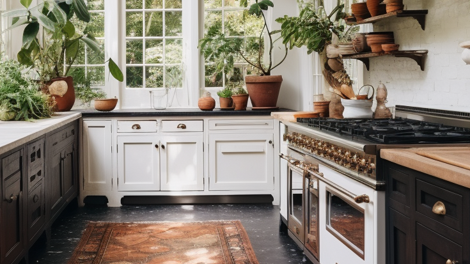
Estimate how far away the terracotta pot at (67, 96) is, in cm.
506.2
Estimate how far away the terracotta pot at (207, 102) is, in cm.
518.4
